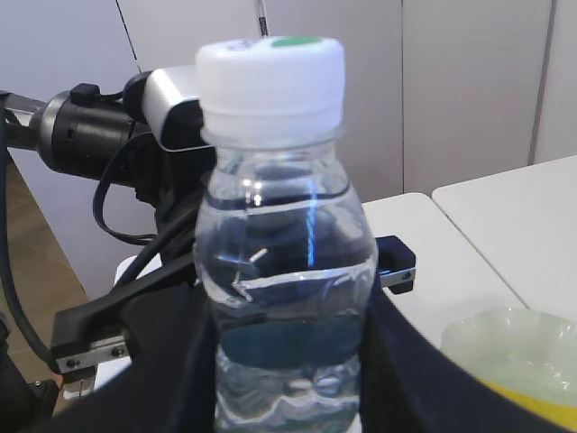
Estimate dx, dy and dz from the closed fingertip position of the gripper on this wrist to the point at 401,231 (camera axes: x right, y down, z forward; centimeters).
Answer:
(20.5, 3.3, 69.3)

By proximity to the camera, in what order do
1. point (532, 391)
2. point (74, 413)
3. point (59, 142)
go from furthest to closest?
point (532, 391) → point (59, 142) → point (74, 413)

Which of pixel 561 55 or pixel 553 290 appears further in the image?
pixel 561 55

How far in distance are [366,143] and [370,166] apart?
0.091m

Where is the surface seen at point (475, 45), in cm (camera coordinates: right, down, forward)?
(53.5, -44.5, 129.0)

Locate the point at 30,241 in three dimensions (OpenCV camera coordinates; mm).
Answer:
(-1410, 227, 2416)

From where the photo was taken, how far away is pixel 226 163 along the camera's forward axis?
91mm

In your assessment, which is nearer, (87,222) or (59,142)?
(59,142)

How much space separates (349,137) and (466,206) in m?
0.624

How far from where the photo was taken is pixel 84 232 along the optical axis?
137.0 centimetres

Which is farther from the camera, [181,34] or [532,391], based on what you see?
[181,34]

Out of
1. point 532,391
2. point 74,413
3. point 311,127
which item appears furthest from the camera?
point 532,391

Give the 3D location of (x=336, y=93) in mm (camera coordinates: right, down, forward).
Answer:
(9, -21, 88)

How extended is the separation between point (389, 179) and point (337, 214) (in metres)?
1.492

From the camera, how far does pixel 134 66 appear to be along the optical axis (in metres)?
1.170

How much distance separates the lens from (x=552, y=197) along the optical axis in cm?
83.4

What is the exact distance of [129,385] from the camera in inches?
2.81

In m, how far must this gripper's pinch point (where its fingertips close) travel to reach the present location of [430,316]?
0.573

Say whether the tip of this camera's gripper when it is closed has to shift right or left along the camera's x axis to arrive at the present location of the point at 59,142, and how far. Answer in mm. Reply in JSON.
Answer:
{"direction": "left", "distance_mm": 164}

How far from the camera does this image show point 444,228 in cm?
80.2

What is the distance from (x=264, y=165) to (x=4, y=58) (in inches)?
50.45

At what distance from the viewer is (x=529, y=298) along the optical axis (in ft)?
2.104

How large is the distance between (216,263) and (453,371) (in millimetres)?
48

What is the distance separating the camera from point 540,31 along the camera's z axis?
1267 mm

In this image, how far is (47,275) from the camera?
2123mm

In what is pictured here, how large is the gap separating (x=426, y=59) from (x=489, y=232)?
2.353 feet

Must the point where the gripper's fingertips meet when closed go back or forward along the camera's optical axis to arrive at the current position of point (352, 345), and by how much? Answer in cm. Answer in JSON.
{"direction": "back", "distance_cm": 2.3}
